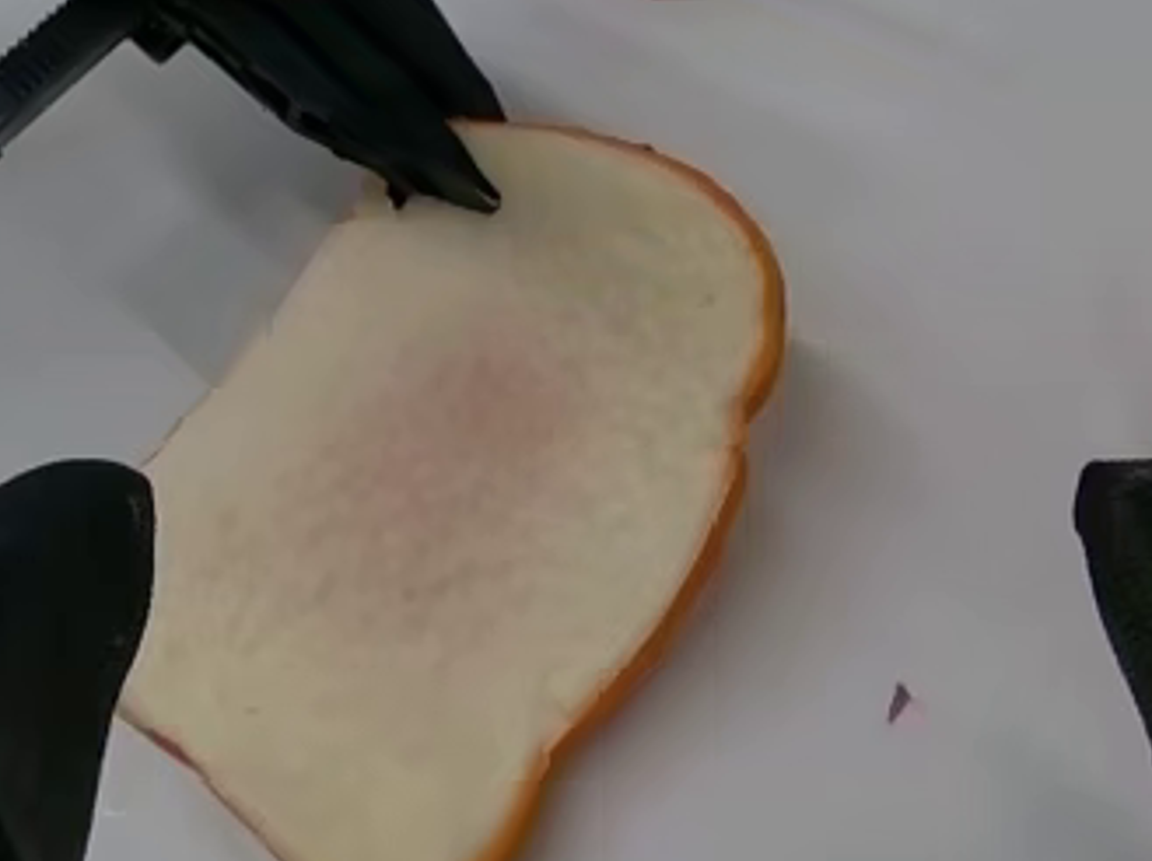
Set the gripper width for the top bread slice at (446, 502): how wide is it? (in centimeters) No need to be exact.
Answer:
Just about 14 centimeters.
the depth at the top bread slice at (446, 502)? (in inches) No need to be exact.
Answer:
It's about 10 inches away.
